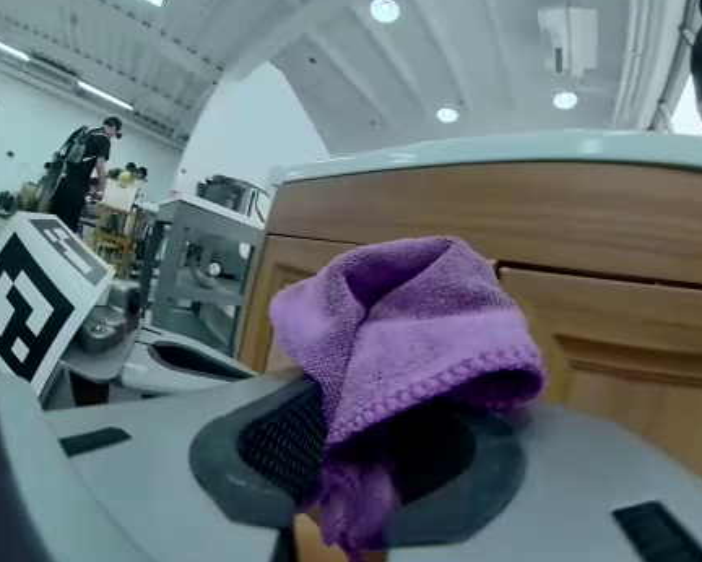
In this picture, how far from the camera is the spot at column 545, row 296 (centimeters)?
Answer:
12.1 centimeters
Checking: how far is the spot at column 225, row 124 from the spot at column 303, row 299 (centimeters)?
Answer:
357.1 centimeters
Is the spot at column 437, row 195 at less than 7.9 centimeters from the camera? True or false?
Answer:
False
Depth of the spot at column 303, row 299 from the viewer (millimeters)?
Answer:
108 millimeters
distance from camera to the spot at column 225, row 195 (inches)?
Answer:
91.9 inches
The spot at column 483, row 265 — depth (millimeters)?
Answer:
95 millimeters
